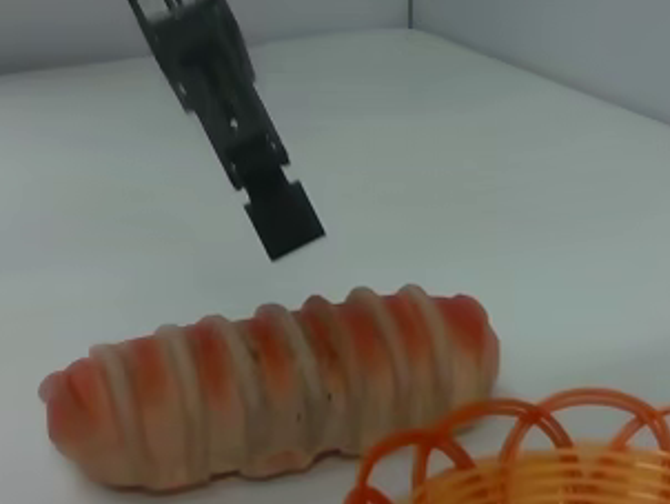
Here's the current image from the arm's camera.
**Question:** What's the distance to the point at (200, 174) from the camera position? Give it in cm.
**Answer:** ~70.5 centimeters

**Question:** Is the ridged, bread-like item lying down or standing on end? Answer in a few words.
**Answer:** Lying down

**Question:** depth of the loaf at (269, 380)
Give it in cm.
**Answer:** ~40.7 centimeters

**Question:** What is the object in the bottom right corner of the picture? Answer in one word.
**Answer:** Basket

**Question:** The point at (620, 358) to the loaf at (269, 380), how far? Give it in cm.
**Answer:** ~14.9 centimeters

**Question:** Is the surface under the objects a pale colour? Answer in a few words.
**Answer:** Yes, it's whitish.

